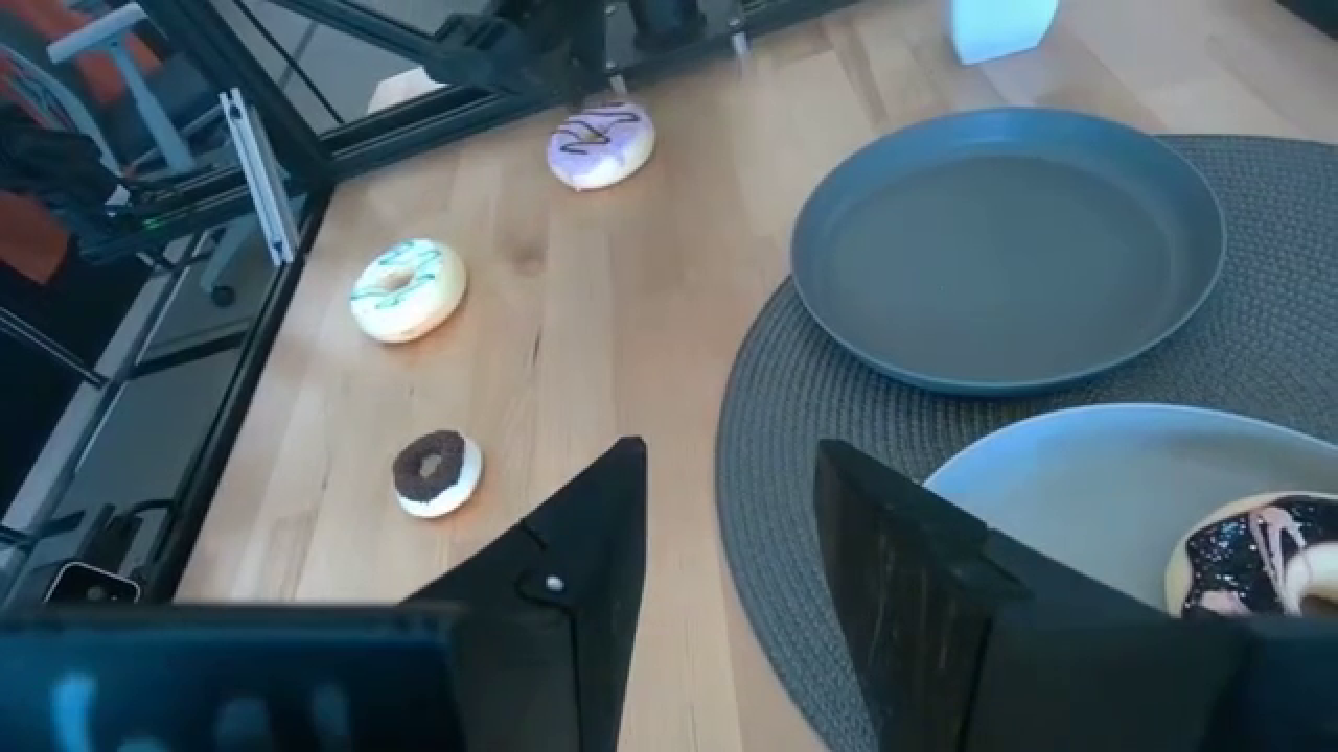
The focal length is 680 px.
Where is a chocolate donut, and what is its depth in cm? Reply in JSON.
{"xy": [440, 462], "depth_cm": 37.3}
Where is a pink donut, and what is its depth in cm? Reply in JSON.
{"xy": [601, 145], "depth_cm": 50.3}
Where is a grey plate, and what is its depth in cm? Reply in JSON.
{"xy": [1010, 243], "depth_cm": 35.5}
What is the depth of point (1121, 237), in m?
0.335
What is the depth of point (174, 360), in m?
2.339
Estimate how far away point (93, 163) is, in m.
0.668
